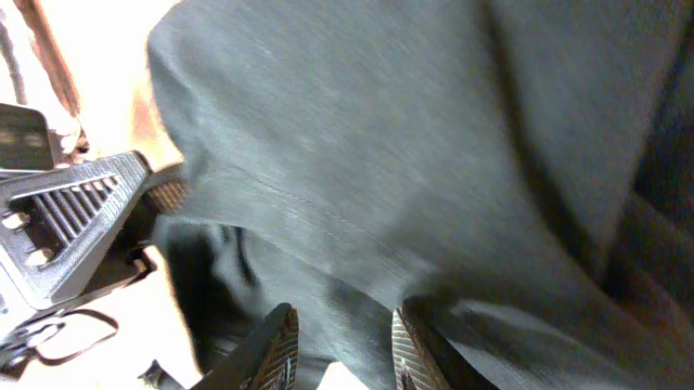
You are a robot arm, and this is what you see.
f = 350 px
1. How far is the black cloth at x=410, y=134 in front of your fingers, counting only the direction they point? (Unit: cm) Round it. Digits only.
4
2. Distance and direction, both horizontal and vertical, from the gripper's aim to the black cloth at x=410, y=134? (Unit: cm) Round it. Digits only. Use signs: + is right and up.
[2, 4]
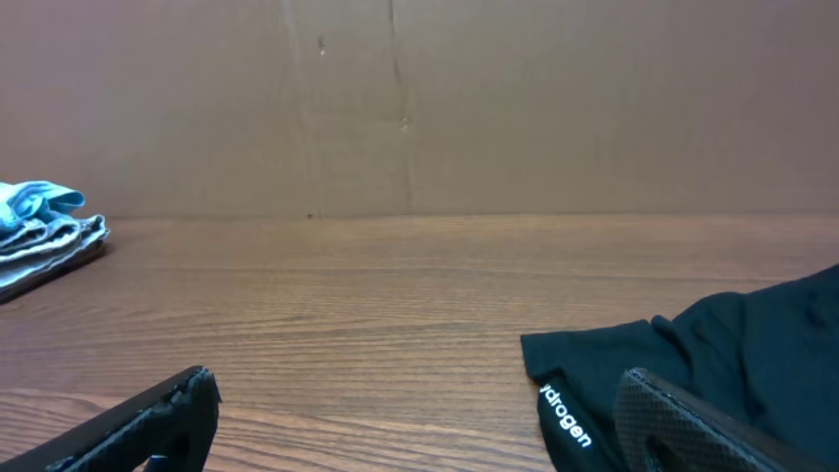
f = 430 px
3. How far is the black cloth at x=747, y=349 in front of your fingers, counting only the direction they point? (Unit: cm) Round it. Digits only.
18
